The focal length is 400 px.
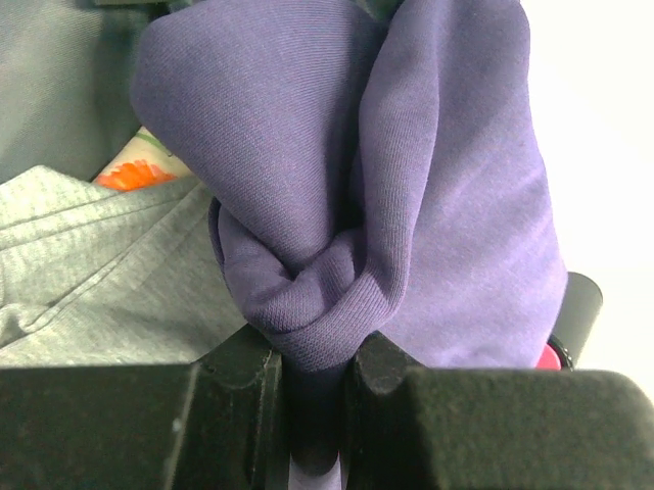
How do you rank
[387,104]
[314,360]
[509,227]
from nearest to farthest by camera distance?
[314,360], [387,104], [509,227]

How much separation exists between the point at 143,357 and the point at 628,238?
1.880ft

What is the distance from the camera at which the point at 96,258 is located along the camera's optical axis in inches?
5.56

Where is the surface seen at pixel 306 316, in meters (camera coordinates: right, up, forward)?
(-0.003, -0.015, 0.088)

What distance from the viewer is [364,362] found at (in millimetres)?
78

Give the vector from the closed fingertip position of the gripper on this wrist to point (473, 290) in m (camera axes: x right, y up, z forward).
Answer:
(0.066, 0.001, 0.018)

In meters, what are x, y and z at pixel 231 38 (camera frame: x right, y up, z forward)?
(-0.024, 0.058, 0.109)

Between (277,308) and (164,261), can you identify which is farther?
(164,261)

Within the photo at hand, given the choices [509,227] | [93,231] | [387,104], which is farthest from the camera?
[509,227]

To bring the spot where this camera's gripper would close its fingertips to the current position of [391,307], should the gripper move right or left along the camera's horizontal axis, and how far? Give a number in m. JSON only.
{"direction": "right", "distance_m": 0.019}

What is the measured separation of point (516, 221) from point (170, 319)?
149 millimetres

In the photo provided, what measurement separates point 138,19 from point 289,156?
0.098 m

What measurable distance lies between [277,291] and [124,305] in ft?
0.258

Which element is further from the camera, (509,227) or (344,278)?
(509,227)

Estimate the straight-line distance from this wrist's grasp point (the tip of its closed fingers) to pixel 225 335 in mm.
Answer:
44

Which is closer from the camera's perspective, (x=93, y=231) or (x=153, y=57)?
(x=153, y=57)

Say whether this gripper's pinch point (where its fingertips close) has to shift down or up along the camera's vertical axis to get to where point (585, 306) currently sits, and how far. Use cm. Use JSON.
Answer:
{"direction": "down", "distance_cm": 4.8}

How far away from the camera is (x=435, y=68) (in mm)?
130

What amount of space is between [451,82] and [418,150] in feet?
0.148

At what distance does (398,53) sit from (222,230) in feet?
0.259

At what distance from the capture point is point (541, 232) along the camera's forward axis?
0.182 meters

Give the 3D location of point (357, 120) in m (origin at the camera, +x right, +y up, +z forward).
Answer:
(0.012, 0.041, 0.129)

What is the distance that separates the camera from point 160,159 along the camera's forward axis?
15.9cm

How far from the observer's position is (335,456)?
0.333 feet

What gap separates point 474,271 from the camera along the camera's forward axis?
16.4 cm

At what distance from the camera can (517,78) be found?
0.139 metres

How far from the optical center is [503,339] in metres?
0.190
